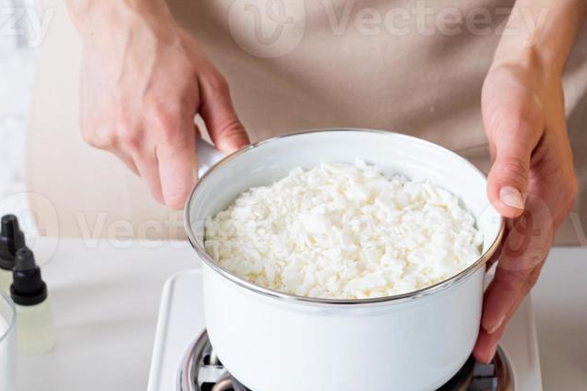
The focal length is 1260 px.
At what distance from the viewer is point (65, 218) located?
1507 mm

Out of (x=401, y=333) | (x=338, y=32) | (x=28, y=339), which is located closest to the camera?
(x=401, y=333)

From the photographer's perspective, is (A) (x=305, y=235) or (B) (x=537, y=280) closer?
(A) (x=305, y=235)

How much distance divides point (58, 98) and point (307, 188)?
0.55m

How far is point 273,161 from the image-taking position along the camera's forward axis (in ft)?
3.44

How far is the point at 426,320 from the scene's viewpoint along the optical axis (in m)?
0.87

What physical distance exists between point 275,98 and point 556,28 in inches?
13.0

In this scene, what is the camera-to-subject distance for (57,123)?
4.87ft

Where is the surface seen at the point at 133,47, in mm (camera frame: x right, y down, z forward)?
(-151, -139, 1198)

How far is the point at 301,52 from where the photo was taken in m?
1.38

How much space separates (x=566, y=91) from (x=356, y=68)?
250mm

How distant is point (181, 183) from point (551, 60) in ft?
1.25

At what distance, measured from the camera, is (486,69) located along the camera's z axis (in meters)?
1.40

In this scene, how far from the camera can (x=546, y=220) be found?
1.08m

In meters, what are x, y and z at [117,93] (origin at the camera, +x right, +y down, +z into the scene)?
(-0.16, -0.09, 1.17)

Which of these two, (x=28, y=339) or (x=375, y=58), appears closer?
(x=28, y=339)

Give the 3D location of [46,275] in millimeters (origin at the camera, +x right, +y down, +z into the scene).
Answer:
(-243, 79, 1244)

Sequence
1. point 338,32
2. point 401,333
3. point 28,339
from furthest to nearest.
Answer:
point 338,32 > point 28,339 > point 401,333

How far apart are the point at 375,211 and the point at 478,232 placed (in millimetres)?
83

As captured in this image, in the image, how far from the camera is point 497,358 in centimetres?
106

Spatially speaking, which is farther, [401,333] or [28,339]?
[28,339]

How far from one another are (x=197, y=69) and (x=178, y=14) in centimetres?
23

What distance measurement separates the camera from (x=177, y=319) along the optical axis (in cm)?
112
